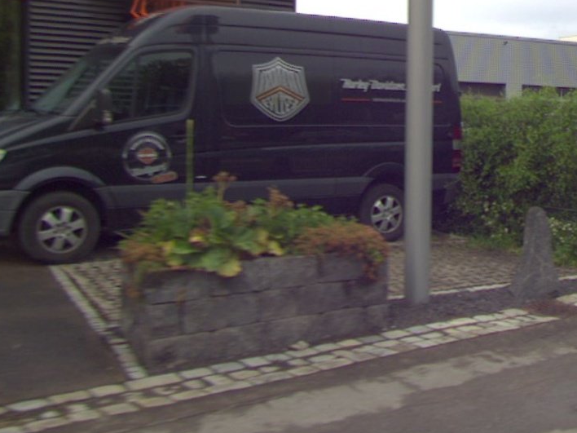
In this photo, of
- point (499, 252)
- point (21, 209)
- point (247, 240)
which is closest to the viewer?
point (247, 240)

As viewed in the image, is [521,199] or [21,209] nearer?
[21,209]

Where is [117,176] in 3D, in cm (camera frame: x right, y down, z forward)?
(-164, -39, 836)

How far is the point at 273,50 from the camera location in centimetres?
894

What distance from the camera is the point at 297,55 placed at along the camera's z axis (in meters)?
9.05

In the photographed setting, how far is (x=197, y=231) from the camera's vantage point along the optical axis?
5225 mm

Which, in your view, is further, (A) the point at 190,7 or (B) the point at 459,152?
(B) the point at 459,152

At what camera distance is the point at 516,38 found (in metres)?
38.3

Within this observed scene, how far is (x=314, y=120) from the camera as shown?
9.16m

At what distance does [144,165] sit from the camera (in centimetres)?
843

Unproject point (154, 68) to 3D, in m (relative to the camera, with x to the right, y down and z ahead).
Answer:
(-1.34, -1.47, 8.53)

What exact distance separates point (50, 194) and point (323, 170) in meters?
2.87

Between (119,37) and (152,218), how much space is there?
367 centimetres

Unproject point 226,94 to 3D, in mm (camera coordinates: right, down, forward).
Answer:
(-642, -1244, 8721)

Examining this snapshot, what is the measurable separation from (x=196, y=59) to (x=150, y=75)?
0.50m

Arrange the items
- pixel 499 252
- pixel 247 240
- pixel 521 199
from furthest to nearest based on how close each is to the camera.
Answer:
pixel 521 199 → pixel 499 252 → pixel 247 240

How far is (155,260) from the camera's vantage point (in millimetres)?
5209

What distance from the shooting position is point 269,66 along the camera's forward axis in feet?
29.0

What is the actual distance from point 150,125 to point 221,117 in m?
0.73

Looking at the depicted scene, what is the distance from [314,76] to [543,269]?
11.4 ft

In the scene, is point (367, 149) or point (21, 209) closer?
point (21, 209)

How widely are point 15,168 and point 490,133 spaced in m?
5.36

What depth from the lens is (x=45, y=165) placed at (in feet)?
26.6
